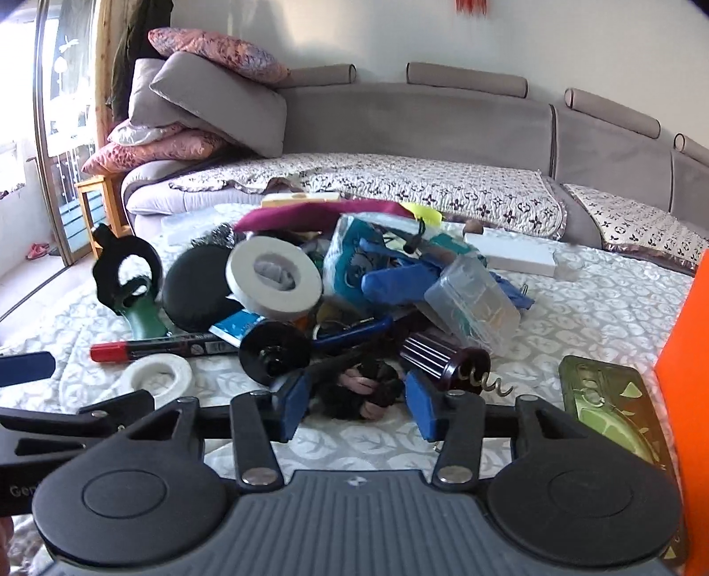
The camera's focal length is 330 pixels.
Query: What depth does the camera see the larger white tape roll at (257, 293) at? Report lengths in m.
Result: 0.153 m
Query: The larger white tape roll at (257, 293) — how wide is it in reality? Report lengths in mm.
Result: 52 mm
